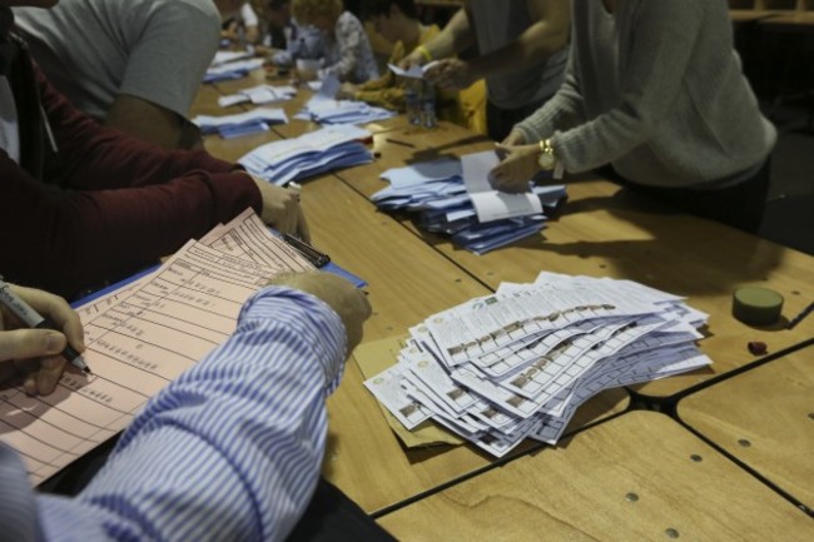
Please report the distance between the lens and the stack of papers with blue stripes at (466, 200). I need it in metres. Roughly 1.81 meters.
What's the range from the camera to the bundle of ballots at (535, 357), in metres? Roughly 1.26 meters.
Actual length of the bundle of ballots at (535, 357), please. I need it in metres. Roughly 0.46 meters.
